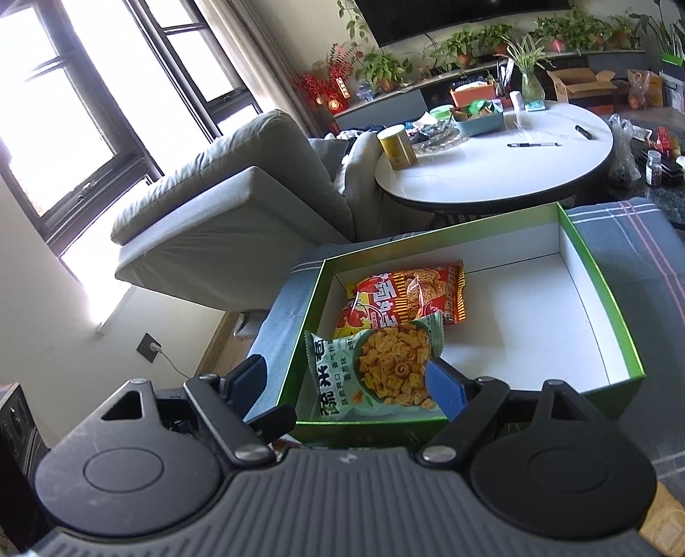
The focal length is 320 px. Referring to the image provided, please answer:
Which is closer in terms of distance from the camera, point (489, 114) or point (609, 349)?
point (609, 349)

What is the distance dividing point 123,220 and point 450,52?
2174 mm

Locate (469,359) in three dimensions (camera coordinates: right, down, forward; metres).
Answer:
(0.111, 0.067, 0.266)

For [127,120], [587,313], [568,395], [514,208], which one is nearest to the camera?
[568,395]

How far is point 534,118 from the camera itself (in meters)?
0.76

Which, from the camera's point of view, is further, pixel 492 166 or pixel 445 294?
pixel 492 166

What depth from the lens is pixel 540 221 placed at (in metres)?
0.28

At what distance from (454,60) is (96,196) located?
7.319ft

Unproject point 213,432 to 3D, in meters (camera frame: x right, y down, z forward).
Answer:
(-0.030, 0.034, 0.063)

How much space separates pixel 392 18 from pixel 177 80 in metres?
1.49

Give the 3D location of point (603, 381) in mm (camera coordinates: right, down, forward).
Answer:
(206, 77, 184)

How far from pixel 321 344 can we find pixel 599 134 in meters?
0.87

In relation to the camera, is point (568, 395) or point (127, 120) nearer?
point (568, 395)

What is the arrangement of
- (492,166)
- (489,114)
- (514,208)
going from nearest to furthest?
(514,208) → (492,166) → (489,114)

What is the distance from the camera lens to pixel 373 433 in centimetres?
20.5

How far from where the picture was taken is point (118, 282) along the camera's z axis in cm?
95.8

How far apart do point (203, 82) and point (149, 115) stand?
569 mm

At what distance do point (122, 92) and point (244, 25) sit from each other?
112.4 cm

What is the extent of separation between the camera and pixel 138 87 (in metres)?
1.15

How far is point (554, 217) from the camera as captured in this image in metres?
0.27

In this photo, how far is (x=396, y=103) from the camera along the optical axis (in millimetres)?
1937

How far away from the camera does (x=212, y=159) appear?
538 mm

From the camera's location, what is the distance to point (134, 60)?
3.621 feet
